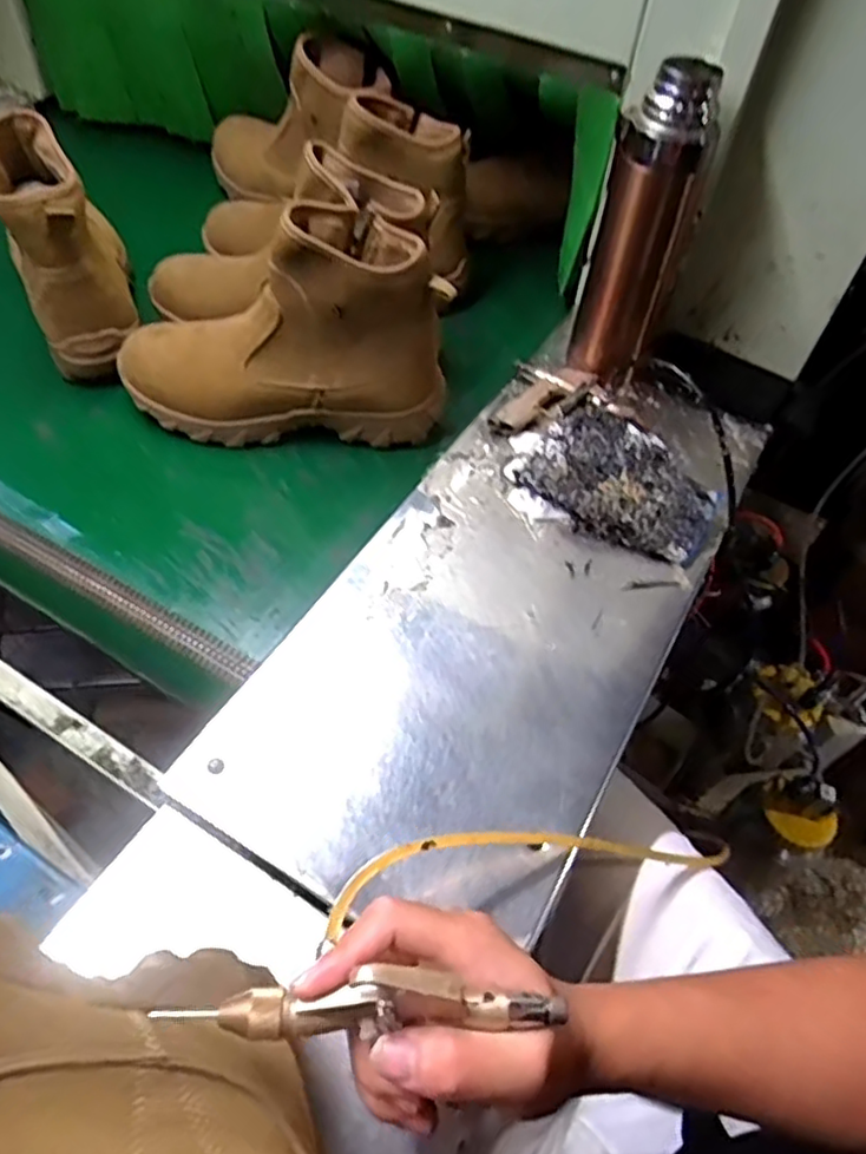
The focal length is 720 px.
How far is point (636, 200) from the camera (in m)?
0.580
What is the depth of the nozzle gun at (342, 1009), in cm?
27.1
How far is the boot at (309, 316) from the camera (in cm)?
61.3
